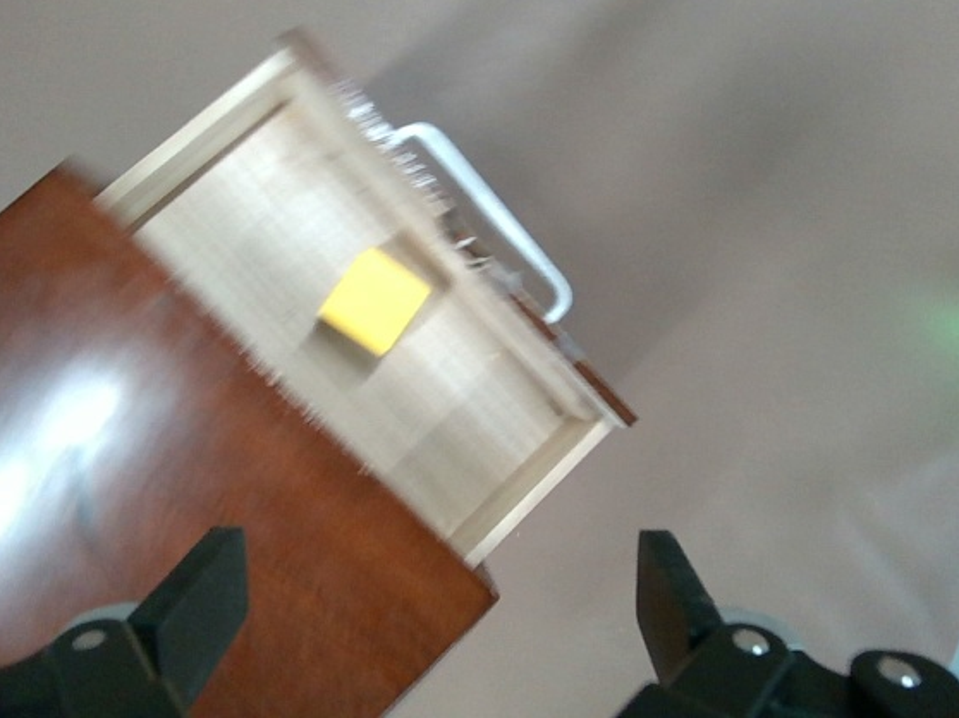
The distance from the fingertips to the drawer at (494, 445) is 32 centimetres.
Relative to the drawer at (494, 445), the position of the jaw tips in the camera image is lower.
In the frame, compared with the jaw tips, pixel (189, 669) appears lower.
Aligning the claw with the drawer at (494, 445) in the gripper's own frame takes 2 centimetres right and 6 centimetres down.
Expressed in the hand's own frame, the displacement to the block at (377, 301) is 6 centimetres left, 5 centimetres up and 26 centimetres forward.
